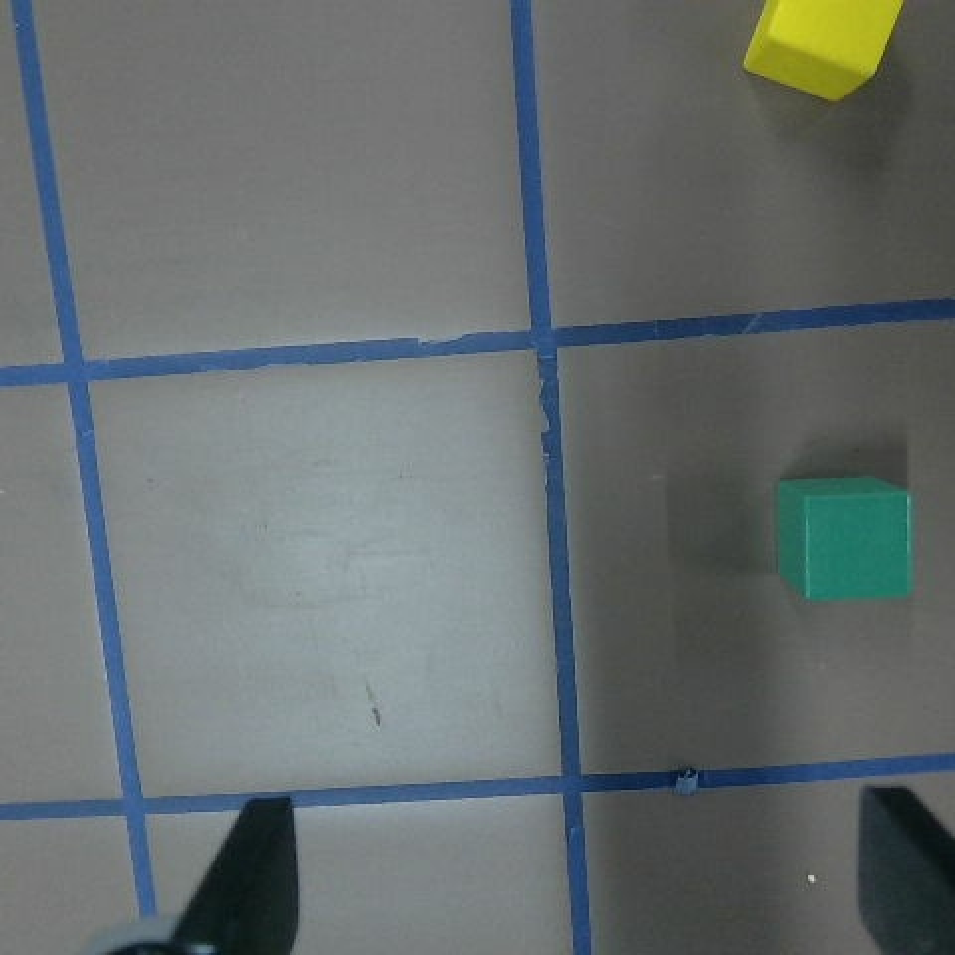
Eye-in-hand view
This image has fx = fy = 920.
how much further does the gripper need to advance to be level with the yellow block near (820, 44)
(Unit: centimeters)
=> 25.2 cm
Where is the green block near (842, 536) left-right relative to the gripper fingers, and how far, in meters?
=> Right: 0.146 m
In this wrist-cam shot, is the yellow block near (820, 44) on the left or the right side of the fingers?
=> Right
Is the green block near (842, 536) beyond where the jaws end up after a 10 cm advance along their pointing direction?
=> Yes
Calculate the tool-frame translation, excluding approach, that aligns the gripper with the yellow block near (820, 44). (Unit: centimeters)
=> Right: 12.4 cm, then up: 21.7 cm
